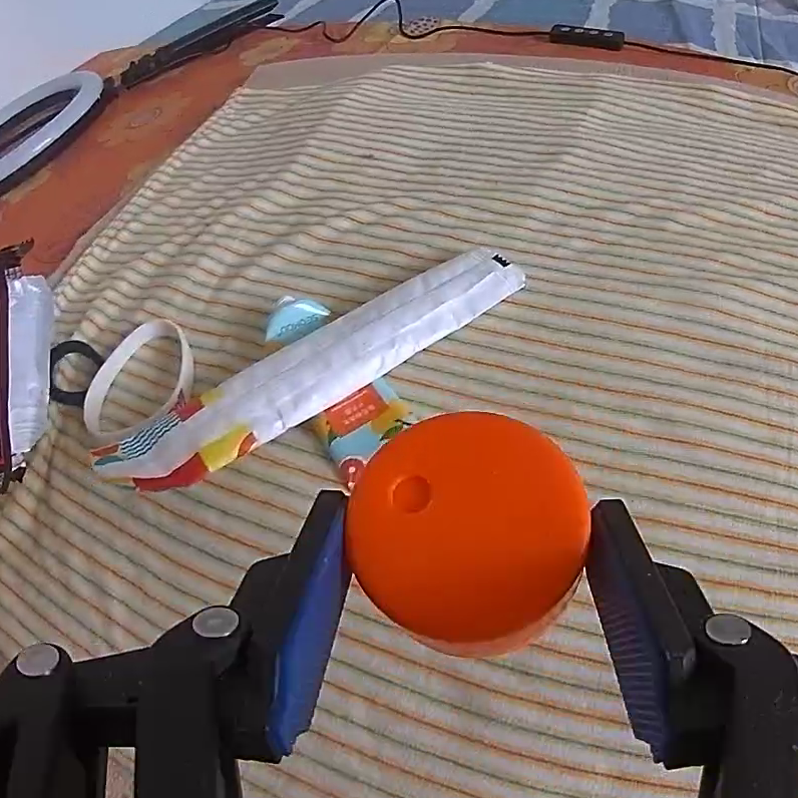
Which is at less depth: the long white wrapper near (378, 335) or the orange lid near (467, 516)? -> The orange lid
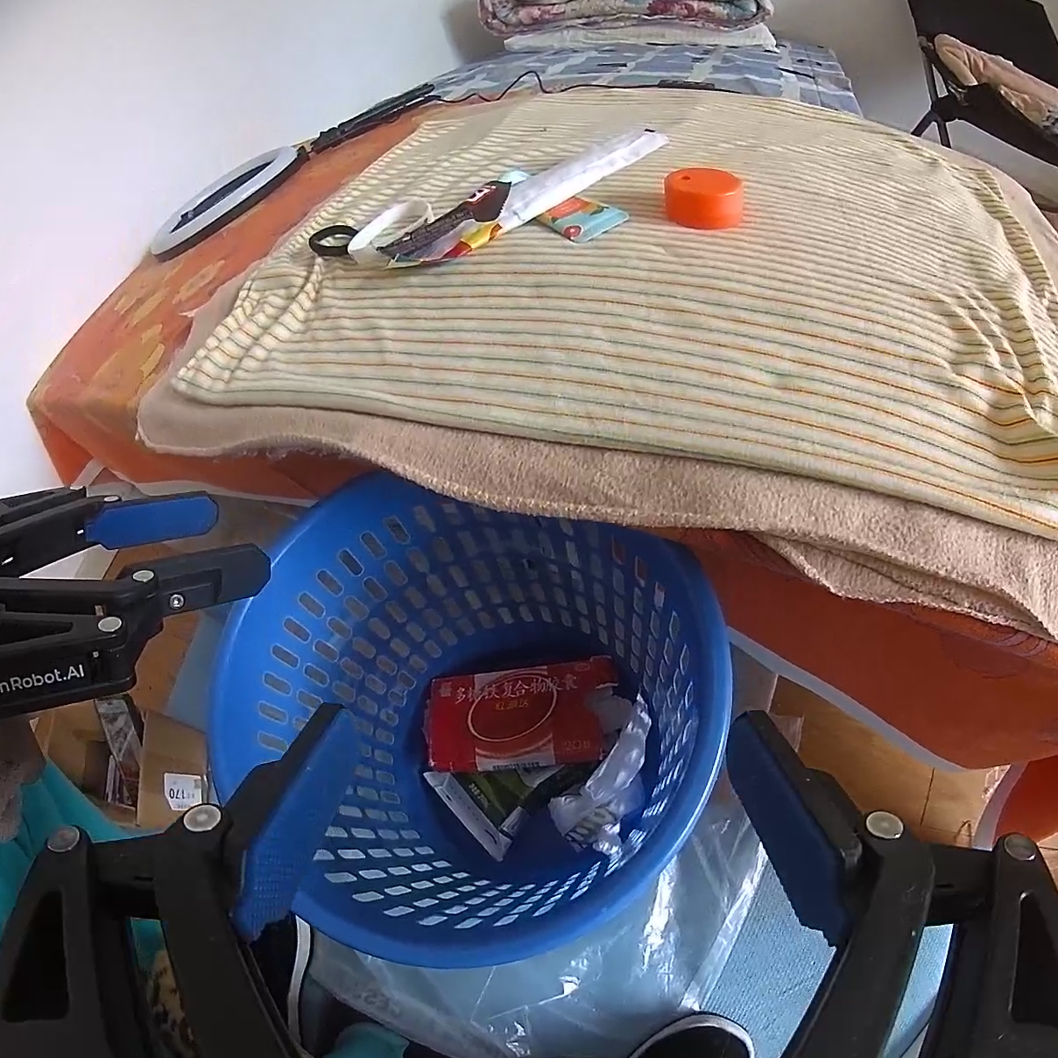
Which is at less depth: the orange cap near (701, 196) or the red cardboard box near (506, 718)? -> The orange cap
